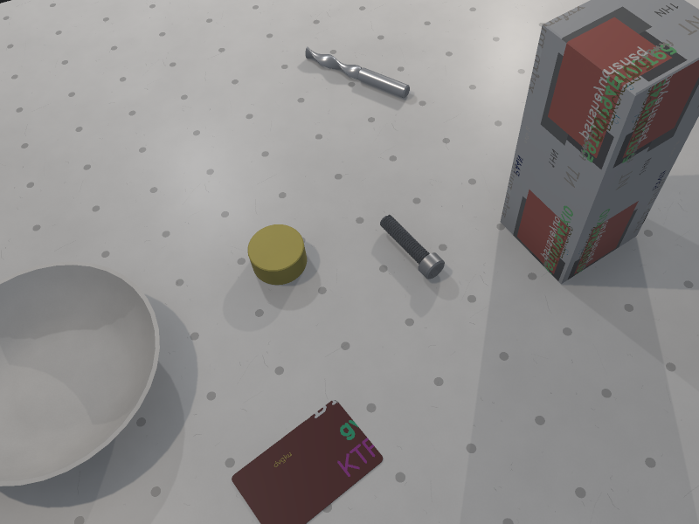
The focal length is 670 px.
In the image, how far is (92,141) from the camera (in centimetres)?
60.8

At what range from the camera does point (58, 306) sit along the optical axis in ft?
1.64

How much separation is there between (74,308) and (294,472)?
0.21 meters

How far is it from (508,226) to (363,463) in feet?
0.70

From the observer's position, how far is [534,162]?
44.8cm

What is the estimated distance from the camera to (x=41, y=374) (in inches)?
18.89

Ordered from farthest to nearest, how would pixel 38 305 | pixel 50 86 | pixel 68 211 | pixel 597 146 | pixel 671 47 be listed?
pixel 50 86 > pixel 68 211 > pixel 38 305 > pixel 597 146 > pixel 671 47

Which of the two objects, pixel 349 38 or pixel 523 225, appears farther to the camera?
pixel 349 38

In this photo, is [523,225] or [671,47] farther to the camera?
[523,225]

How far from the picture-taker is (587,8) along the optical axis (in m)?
0.38

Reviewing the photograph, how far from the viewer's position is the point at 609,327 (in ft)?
1.56

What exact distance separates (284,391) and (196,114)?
290 millimetres

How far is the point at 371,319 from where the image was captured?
49.2cm

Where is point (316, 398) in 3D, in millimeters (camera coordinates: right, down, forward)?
(-23, 94, 461)

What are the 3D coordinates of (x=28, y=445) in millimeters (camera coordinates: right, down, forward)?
(-216, 124, 449)

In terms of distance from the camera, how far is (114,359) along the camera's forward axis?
0.48m

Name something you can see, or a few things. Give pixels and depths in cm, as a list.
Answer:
- card (307, 468): 43.4 cm
- box (601, 127): 37.4 cm
- cylinder (277, 254): 50.2 cm

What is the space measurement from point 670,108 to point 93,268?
15.52 inches
